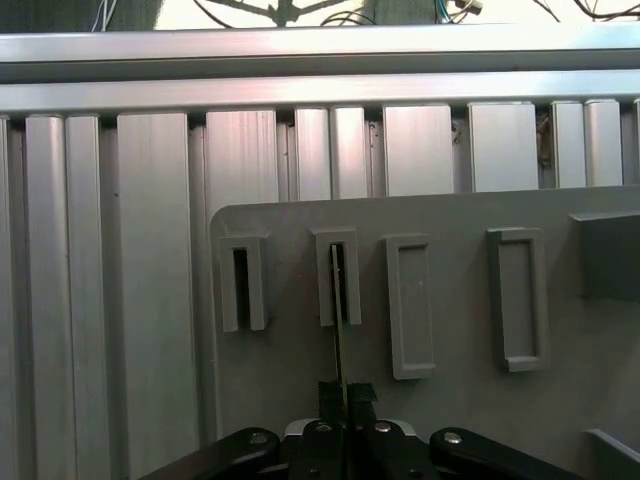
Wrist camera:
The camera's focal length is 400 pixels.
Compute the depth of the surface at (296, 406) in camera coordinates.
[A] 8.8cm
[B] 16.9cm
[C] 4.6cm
B
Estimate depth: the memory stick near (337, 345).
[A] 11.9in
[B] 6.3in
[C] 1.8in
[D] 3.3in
B
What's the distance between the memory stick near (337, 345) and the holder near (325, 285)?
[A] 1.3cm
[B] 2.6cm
B
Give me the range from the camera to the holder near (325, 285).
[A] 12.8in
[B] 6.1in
B
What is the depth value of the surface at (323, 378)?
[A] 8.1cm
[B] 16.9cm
B
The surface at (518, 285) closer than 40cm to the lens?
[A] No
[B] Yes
B
